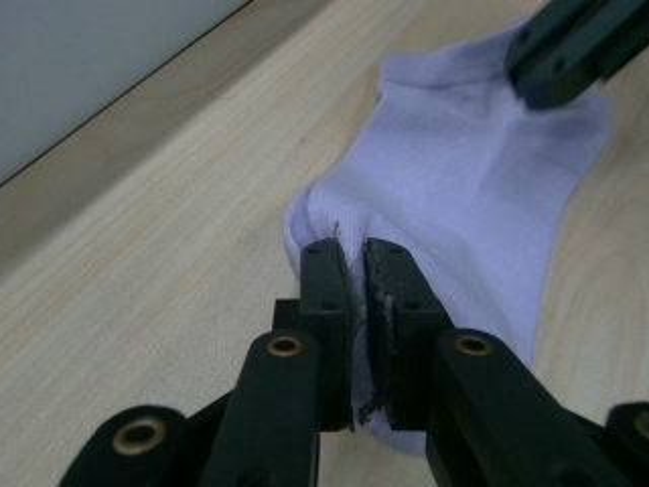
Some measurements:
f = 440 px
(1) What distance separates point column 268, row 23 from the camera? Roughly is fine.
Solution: The depth of point column 268, row 23 is 9 inches.
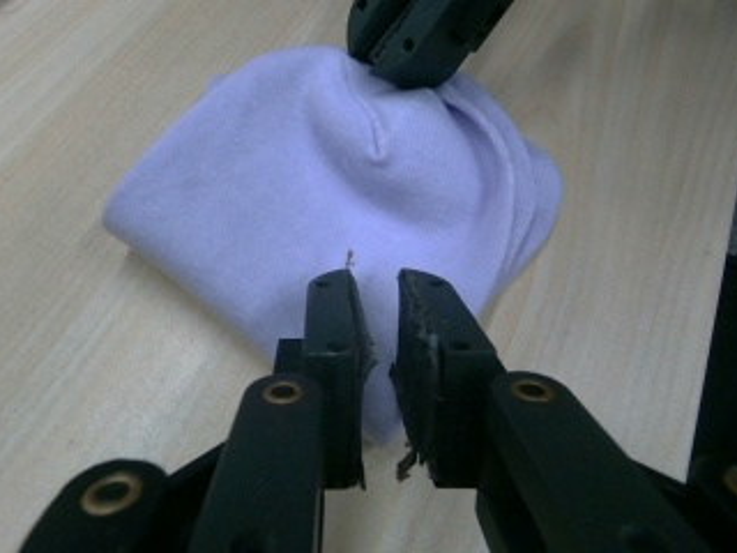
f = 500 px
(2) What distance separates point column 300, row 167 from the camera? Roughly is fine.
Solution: The depth of point column 300, row 167 is 5 inches.
